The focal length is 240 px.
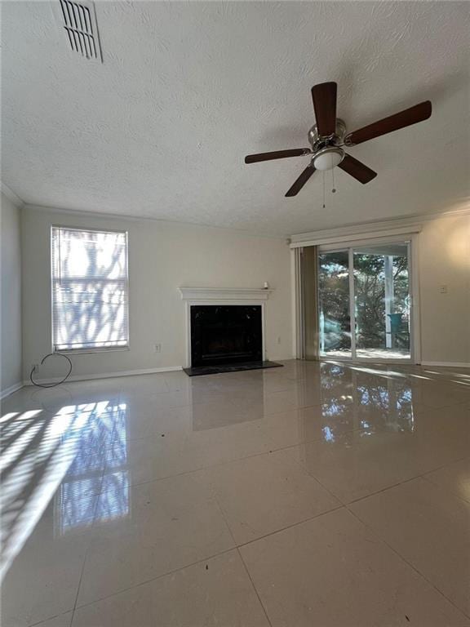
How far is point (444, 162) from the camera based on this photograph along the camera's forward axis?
2.54 metres

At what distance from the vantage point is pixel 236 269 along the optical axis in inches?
180

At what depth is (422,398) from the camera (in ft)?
8.69

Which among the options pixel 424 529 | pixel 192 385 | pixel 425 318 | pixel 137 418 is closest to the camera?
pixel 424 529

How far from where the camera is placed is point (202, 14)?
1225mm

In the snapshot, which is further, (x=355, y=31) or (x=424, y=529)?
(x=355, y=31)

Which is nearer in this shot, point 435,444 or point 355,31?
point 355,31

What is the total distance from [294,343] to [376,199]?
2834mm

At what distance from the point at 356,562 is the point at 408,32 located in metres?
2.59

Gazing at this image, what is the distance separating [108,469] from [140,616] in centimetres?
91

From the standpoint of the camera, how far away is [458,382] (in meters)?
3.21

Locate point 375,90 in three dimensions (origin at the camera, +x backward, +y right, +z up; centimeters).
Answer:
(-165, 97, 153)

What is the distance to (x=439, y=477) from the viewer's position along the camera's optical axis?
4.61ft

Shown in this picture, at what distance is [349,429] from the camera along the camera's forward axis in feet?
6.52

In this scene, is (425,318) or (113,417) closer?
(113,417)

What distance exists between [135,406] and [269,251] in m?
3.64

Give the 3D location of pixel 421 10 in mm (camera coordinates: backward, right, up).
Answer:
(-1235, 959, 1559)

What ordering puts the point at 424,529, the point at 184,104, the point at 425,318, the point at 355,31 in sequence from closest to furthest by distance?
1. the point at 424,529
2. the point at 355,31
3. the point at 184,104
4. the point at 425,318

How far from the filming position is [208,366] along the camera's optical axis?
430 cm

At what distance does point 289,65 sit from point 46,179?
2752mm

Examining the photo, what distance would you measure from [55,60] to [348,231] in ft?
14.5

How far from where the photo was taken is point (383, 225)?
429 centimetres

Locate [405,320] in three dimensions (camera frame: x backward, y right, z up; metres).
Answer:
(-4.32, 3.06, -0.12)
